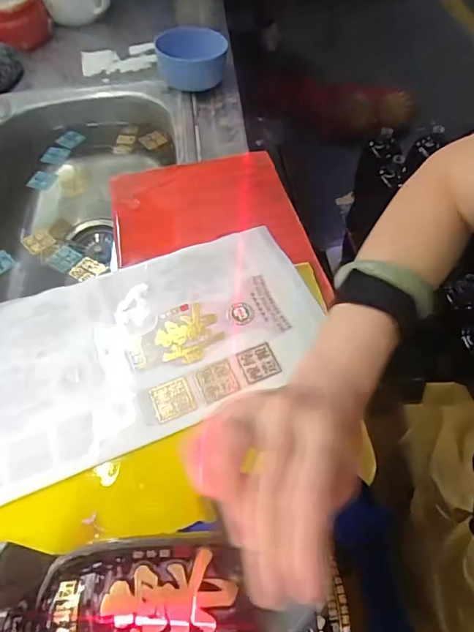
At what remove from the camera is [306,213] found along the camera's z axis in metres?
1.514

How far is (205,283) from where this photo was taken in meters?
0.483

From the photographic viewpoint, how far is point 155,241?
0.536m

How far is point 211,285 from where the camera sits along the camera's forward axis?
481 mm

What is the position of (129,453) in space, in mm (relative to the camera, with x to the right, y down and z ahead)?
(-92, 118, 391)

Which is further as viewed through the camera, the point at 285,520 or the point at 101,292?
the point at 101,292

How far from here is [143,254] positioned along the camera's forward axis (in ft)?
1.743

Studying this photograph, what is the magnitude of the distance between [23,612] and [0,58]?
0.802 metres

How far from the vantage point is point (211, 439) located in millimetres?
235

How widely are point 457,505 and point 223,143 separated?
529mm

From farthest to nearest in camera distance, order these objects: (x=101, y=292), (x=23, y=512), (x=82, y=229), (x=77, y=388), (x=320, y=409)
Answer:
(x=82, y=229), (x=101, y=292), (x=77, y=388), (x=23, y=512), (x=320, y=409)

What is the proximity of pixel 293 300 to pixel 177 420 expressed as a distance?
0.164 m

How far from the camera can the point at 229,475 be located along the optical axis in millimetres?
220

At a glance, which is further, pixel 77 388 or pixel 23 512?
pixel 77 388

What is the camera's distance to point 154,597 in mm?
223

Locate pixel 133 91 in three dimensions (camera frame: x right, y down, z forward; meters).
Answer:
(-0.168, -0.365, 0.743)

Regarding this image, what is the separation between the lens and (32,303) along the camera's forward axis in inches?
18.97

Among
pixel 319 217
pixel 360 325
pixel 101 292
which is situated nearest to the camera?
pixel 360 325

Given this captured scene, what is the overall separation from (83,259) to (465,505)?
50.3cm

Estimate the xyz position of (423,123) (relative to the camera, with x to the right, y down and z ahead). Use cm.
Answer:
(82.4, -84.6, 201.6)

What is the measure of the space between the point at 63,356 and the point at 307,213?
1.208m

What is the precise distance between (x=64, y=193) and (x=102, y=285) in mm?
274

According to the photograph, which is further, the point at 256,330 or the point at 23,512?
the point at 256,330
